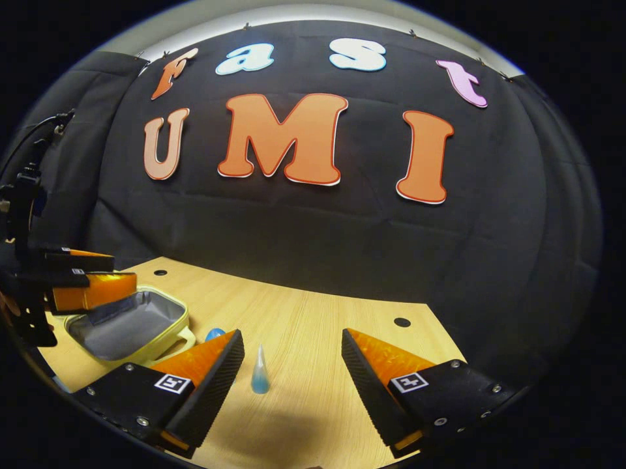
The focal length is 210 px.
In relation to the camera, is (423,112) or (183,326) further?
(423,112)

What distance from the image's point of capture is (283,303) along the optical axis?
1.873 ft

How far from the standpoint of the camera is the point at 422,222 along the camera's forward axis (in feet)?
1.74

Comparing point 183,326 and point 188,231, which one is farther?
point 188,231

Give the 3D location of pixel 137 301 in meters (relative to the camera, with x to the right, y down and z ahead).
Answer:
(-0.457, 0.203, 0.378)

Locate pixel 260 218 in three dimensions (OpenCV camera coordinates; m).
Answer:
(-0.151, -0.053, 0.587)

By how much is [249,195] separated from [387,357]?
0.56 meters

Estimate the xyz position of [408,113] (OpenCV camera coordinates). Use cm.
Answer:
(28.0, -38.3, 44.7)

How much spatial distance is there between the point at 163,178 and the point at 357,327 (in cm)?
82.8

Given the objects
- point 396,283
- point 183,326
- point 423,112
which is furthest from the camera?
point 396,283

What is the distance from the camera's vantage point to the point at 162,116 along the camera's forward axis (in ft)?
1.69

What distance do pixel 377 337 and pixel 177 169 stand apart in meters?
0.84

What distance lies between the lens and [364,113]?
46.5cm

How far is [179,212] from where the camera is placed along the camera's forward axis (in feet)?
2.03

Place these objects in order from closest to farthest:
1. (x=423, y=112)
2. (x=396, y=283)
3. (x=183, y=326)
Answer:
(x=183, y=326) < (x=423, y=112) < (x=396, y=283)

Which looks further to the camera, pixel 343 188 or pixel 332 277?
pixel 332 277

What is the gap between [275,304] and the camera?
558 mm

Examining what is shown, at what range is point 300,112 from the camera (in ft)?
1.57

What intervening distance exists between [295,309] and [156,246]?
2.099 feet

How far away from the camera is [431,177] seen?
19.33 inches

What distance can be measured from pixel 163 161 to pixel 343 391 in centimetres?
90.7

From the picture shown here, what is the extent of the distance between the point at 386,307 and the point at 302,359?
35.4 cm

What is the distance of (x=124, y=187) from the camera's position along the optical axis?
0.61 metres
